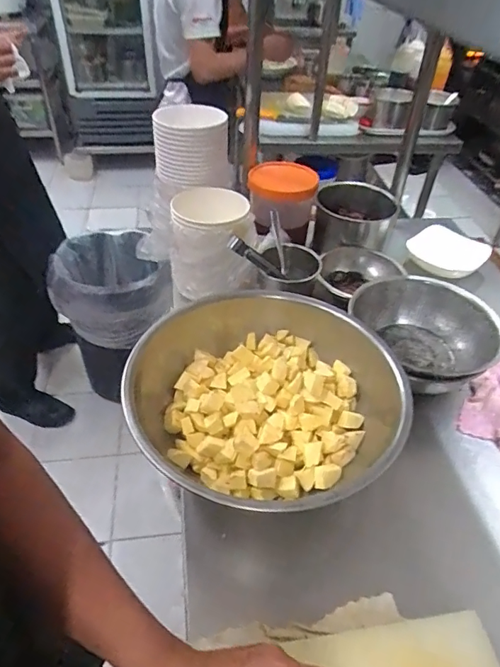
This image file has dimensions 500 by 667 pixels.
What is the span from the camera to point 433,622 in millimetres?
457

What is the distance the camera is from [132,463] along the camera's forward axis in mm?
1631

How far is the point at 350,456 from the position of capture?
61.7 cm

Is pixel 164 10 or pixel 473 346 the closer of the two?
pixel 473 346

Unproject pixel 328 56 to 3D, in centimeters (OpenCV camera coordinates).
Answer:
(34.5, -121.7, 204.0)

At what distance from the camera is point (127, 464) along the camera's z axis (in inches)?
64.27

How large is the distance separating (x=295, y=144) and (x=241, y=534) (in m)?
1.386

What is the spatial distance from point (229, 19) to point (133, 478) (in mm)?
1794

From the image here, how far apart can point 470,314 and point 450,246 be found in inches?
12.34

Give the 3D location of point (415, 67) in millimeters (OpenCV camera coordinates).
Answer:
(624, -1004, 1750)

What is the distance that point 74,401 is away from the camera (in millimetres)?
1814

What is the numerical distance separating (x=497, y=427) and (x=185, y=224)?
1.931 ft

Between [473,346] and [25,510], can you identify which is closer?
[25,510]

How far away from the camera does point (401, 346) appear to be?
772 mm

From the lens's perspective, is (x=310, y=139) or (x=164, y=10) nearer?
(x=310, y=139)

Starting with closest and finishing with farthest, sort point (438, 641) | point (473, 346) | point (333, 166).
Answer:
point (438, 641), point (473, 346), point (333, 166)

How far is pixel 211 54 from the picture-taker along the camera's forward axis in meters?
1.854

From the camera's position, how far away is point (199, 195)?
2.942 feet

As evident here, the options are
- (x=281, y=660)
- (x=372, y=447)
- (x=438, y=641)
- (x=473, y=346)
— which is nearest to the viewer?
(x=281, y=660)

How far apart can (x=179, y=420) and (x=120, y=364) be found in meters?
1.111

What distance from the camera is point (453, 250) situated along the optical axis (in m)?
1.025

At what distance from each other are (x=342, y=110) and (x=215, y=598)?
1653 mm

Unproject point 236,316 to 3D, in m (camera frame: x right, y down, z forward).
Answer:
(-0.022, -0.028, 0.747)
